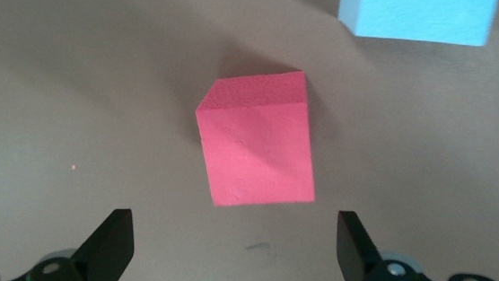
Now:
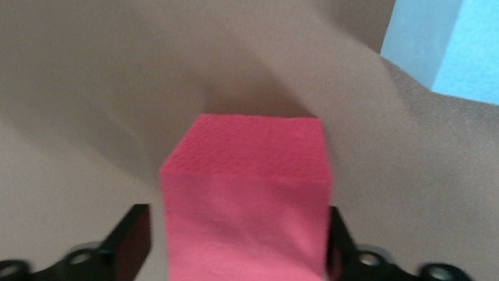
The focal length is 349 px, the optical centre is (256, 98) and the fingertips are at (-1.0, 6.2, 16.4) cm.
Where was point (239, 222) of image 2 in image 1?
[251, 140]
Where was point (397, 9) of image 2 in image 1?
out of view
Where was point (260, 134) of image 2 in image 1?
[260, 84]
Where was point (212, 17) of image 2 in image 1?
[214, 7]
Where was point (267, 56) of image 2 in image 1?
[258, 30]
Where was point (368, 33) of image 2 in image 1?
[327, 4]
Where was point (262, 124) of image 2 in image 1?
[261, 79]
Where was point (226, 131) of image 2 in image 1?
[236, 86]
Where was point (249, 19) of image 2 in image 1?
[240, 5]
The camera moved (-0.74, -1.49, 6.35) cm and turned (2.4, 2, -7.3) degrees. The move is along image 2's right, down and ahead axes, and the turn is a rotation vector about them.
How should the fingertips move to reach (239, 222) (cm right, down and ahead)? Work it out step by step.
Match in image 1: (251, 140)
Lens distortion: small
Without the rotation = (251, 140) rotated by (-2.4, -2, 7.3) degrees = (232, 153)
Parallax in y = 153 - 222 = -69 px
Pixels from centre = 153 - 98 = 55 px
Depth = (focal length × move down - pixels from centre × move ahead) / parallax = (349 × (-1.49) - 55 × 6.35) / (-69) = (-520.01 - 349.25) / (-69) = -869.26 / (-69) = 12.6 cm
Right of the camera = (x - centre x) × depth / focal length = (239 - 256) × 12.6 / 349 = -0.6 cm
Down from the camera = (y - centre y) × depth / focal length = (222 - 98) × 12.6 / 349 = 4.5 cm
From the fingertips = (right, down, depth) - fingertips = (-0.6, 4.5, 12.6) - (-1.0, 6.2, 16.4) = (0.4, -1.7, -3.8) cm
If I closed now, would that point be between the fingertips? no
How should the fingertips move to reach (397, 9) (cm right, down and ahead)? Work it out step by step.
Match in image 1: out of view, so can't triangulate
Depth ≈ 14.7 cm
Right of the camera = (x - centre x) × depth / focal length = (397 - 256) × 14.7 / 349 = 5.9 cm
Down from the camera = (y - centre y) × depth / focal length = (9 - 98) × 14.7 / 349 = -3.7 cm
From the fingertips = (right, down, depth) - fingertips = (5.9, -3.7, 14.7) - (-1.0, 6.2, 16.4) = (6.9, -9.9, -1.7) cm
If I closed now, would that point be between the fingertips? no
